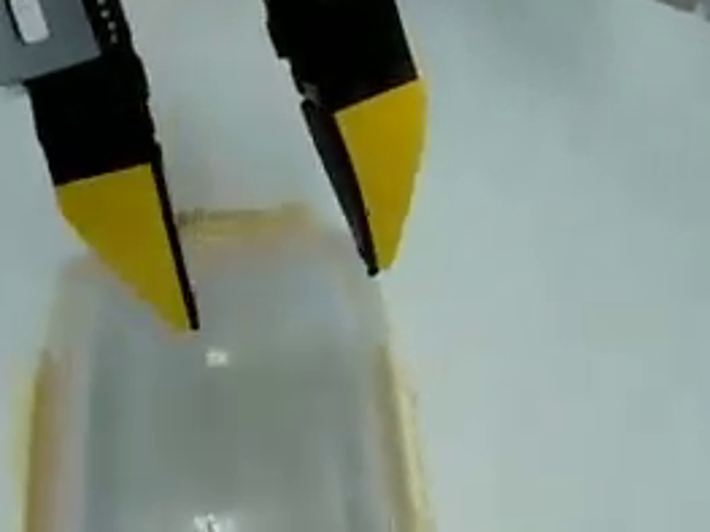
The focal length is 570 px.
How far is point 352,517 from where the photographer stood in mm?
213

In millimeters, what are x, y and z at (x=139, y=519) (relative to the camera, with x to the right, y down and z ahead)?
(-81, 100, 195)

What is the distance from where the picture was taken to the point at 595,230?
0.333 meters

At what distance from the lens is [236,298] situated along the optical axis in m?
0.261

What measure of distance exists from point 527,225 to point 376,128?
0.749 ft

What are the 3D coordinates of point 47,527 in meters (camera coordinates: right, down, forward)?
(-0.118, 0.105, 0.184)

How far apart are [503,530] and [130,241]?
0.195 m

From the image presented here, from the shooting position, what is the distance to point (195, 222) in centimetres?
28.1

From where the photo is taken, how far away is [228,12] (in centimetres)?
40.9

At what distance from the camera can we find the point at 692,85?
0.496 meters

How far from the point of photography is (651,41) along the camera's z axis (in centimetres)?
53.4

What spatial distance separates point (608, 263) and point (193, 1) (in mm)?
362

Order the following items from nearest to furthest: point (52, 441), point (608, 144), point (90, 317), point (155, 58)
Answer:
point (52, 441) → point (90, 317) → point (155, 58) → point (608, 144)

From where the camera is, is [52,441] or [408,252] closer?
[52,441]

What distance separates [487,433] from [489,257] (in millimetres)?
99

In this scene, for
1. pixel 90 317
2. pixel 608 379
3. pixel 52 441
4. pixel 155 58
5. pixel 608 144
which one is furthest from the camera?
pixel 608 144

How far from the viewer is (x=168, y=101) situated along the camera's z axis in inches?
13.14

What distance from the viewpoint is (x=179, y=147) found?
12.25 inches

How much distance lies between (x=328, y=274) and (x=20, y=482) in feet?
0.563

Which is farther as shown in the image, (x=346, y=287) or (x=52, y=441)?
(x=346, y=287)

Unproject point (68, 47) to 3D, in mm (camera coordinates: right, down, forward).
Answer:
(-50, -41, 89)

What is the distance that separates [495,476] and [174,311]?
171mm

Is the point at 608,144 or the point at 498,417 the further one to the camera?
the point at 608,144
